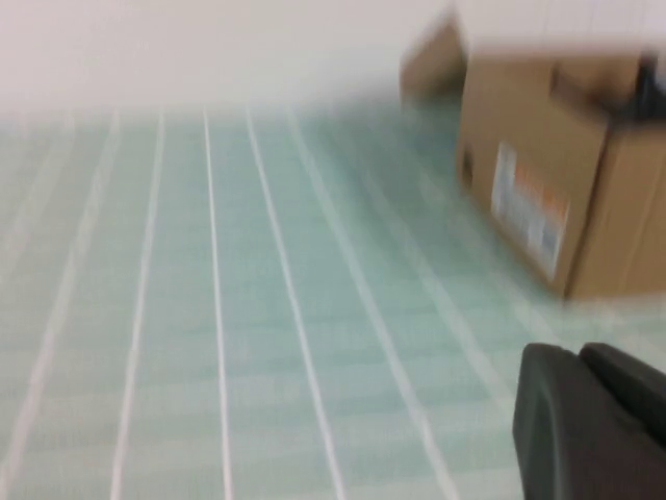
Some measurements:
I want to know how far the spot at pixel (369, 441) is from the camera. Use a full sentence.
The distance from the camera to the spot at pixel (369, 441) is 30.6cm.
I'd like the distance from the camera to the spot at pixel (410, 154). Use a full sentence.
In this image, the depth of the spot at pixel (410, 154) is roughly 64.3cm.
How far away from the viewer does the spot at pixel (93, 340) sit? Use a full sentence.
From the viewpoint of this photo, the spot at pixel (93, 340) is 37.4cm away.
